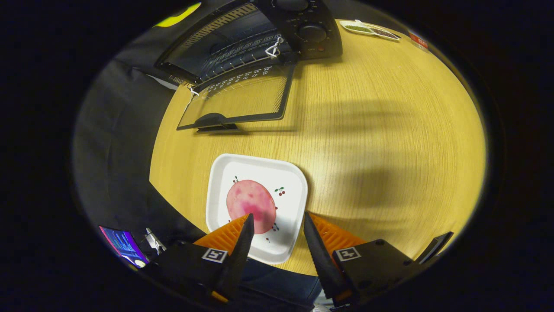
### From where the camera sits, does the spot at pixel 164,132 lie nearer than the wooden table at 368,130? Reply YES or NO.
NO.

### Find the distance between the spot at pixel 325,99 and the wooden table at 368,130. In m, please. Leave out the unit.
0.072

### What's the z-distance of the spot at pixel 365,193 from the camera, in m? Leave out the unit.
0.135

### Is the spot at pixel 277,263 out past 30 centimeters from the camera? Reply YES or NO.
NO.

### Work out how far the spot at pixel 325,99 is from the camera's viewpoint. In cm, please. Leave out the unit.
16.3

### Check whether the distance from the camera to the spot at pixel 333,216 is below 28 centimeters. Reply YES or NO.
YES.

